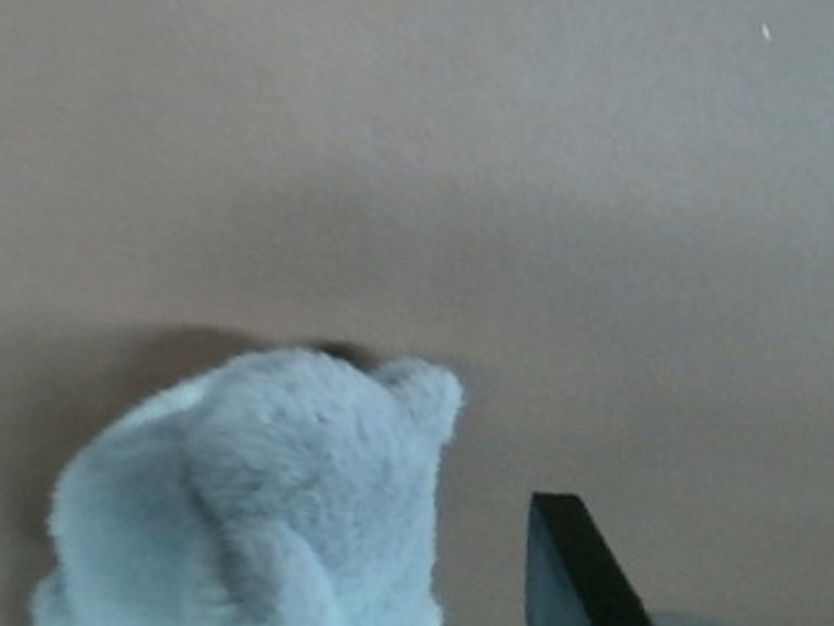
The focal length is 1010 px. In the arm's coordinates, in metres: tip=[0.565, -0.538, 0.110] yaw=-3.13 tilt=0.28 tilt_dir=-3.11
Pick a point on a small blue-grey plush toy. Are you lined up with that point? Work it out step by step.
Small blue-grey plush toy: at (242, 528)
Where the gripper would land: (173, 431)
Offset right in the picture ~ 0.010 m
Offset up in the picture ~ -0.013 m
Picture right, in the arm's axes = (cos(yaw), sin(yaw)) = (cos(-3.13), sin(-3.13)) = (-1.000, -0.012)
Picture up, in the arm's axes = (-sin(yaw), cos(yaw)) = (0.012, -1.000)
Move = offset right * picture right + offset up * picture up = 0.010 * (-1.000, -0.012) + (-0.013) * (0.012, -1.000) = (-0.010, 0.013) m
Goal = tip + move = (0.565, -0.538) + (-0.010, 0.013) = (0.555, -0.525) m
Distance to move = sqrt((-0.010)**2 + 0.013**2) = 0.016 m
Lined up (within 0.02 m)? 0.016 < 0.02, so yes
